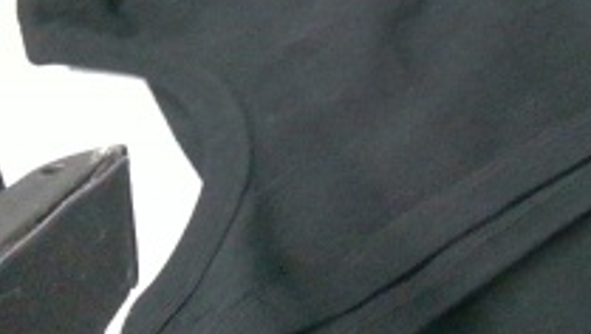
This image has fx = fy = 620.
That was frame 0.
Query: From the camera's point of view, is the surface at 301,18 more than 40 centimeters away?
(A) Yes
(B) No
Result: B
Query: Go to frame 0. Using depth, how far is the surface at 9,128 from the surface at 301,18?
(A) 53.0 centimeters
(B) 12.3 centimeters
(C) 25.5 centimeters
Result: B
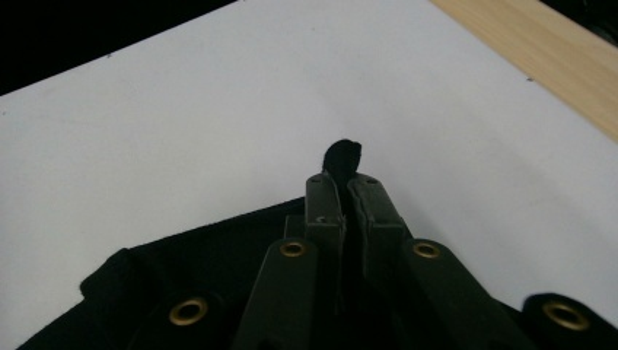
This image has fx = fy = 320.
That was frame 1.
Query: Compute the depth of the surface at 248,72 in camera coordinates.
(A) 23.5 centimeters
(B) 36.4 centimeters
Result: A
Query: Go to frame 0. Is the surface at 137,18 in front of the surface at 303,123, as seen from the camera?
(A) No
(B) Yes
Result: A
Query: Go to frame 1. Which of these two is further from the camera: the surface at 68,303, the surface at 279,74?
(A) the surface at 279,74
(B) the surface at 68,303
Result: A
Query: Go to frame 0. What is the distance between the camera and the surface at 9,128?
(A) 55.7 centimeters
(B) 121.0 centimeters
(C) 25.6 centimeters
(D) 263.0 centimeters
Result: C
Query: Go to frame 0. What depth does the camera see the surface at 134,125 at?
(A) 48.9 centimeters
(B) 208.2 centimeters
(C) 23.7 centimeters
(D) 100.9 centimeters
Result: C
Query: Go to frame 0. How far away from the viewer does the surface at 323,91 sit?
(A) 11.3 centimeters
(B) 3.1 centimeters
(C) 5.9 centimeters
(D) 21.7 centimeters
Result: D
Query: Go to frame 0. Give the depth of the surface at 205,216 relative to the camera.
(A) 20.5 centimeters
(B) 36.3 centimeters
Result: A
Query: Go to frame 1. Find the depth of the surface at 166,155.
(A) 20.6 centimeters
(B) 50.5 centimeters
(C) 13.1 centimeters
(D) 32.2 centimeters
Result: A
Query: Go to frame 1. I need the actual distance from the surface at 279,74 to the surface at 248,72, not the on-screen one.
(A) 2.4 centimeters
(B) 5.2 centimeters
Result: A
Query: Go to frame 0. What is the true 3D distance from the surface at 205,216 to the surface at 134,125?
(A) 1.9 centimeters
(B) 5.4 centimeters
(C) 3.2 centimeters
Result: B
